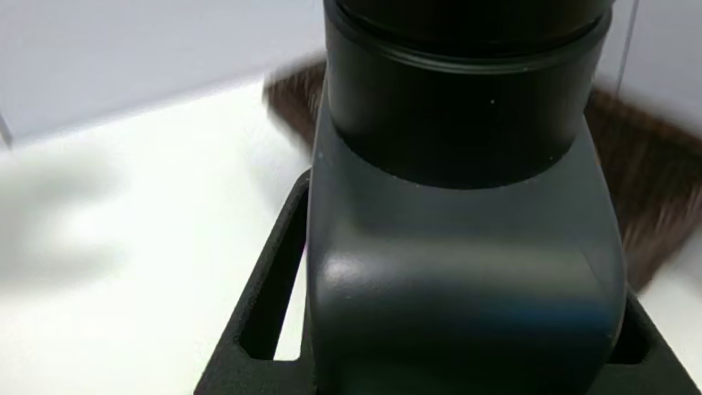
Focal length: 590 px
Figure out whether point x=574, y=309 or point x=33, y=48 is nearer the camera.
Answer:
point x=574, y=309
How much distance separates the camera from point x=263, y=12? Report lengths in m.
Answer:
0.672
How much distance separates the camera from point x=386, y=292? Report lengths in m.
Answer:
0.069
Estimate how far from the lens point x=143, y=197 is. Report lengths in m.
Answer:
0.536
